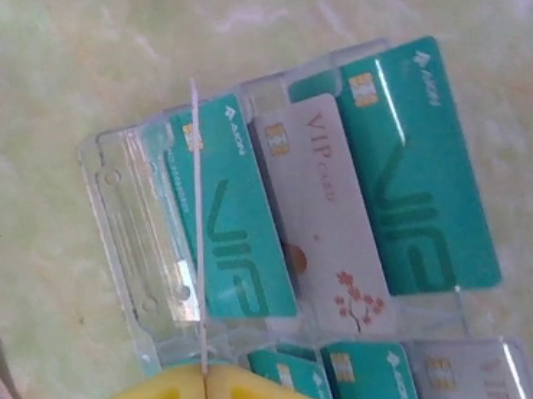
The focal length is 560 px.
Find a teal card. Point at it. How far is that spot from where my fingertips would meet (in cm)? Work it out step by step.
Where the fingertips would meet: pixel (206, 392), depth ≈ 9.3 cm
Teal card: pixel (404, 134), depth ≈ 19.0 cm
Forward = object depth − fingertip depth = 19.0 − 9.3 = 9.7 cm
Right of the fingertips ≈ 6.9 cm
Down from the fingertips ≈ -4.9 cm
Distance = √(forward² + right² + down²) = √(9.7² + 6.9² + (-4.9)²) = 12.9 cm
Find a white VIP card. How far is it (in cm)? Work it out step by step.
Position in the image: (314, 193)
Edges: (290, 105), (354, 332)
Apparent span = √((354 − 290)² + (332 − 105)²) = 236 px
Real span ≈ 8.7 cm
Distance from the camera = focal length × real span / apparent span = 560 × 8.7 / 236 = 20.6 cm
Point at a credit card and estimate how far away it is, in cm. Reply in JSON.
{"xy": [474, 388], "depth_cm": 19.4}
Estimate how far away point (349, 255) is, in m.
0.20
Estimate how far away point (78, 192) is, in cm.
25.8
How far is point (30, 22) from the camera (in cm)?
25.7
